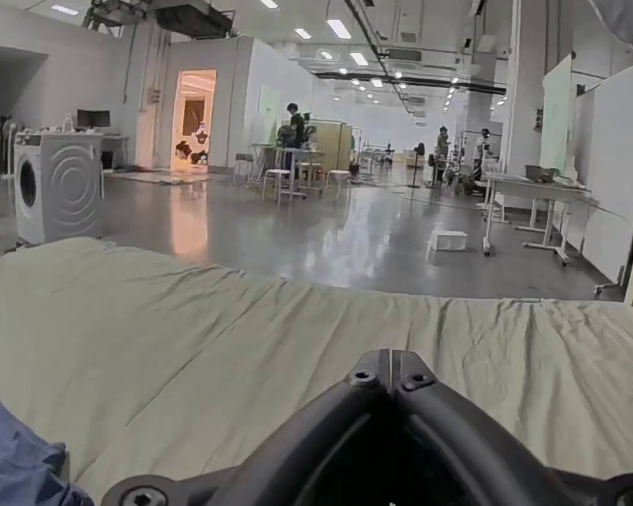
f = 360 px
1. What's the camera depth reading for the spot at pixel (571, 17) in m?
Maybe 4.10 meters.
2. What's the depth to the spot at pixel (117, 69) in m?
Depth: 6.57 meters.
3. camera distance: the spot at pixel (538, 208) less than the spot at pixel (328, 20)?
yes
4. Range to the spot at pixel (440, 6) in m?
About 6.11 meters.
